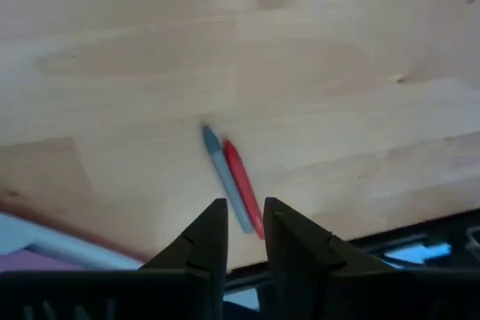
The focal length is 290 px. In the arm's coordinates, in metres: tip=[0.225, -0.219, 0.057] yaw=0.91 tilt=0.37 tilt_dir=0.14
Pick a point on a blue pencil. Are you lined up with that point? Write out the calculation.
Blue pencil: pixel (211, 140)
Going straight down, the gripper lands at: (201, 133)
Offset right in the image ≈ 0.005 m
Offset up in the image ≈ -0.005 m
Image right, in the arm's axes = (cos(yaw), sin(yaw)) = (cos(0.91), sin(0.91)) = (0.614, 0.790)
Image up, in the arm's axes = (-sin(yaw), cos(yaw)) = (-0.790, 0.614)
Move = offset right · image right + offset up · image up = 0.005 · (0.614, 0.790) + (-0.005) · (-0.790, 0.614) = (0.007, 0.001) m
Goal = tip + move = (0.225, -0.219) + (0.007, 0.001) = (0.232, -0.218) m
Length of the move = √(0.007² + 0.001²) = 0.007 m
Lined up (within 0.02 m)? 0.007 < 0.02, so yes
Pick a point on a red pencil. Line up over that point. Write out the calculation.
Red pencil: pixel (231, 152)
Going straight down, the gripper lands at: (201, 133)
Offset right in the image ≈ 0.017 m
Offset up in the image ≈ -0.014 m
Image right, in the arm's axes = (cos(yaw), sin(yaw)) = (cos(0.91), sin(0.91)) = (0.614, 0.790)
Image up, in the arm's axes = (-sin(yaw), cos(yaw)) = (-0.790, 0.614)
Move = offset right · image right + offset up · image up = 0.017 · (0.614, 0.790) + (-0.014) · (-0.790, 0.614) = (0.021, 0.005) m
Goal = tip + move = (0.225, -0.219) + (0.021, 0.005) = (0.246, -0.214) m
Length of the move = √(0.021² + 0.005²) = 0.022 m
Lined up before the move (within 0.02 m)? 0.022 ≥ 0.02, so no
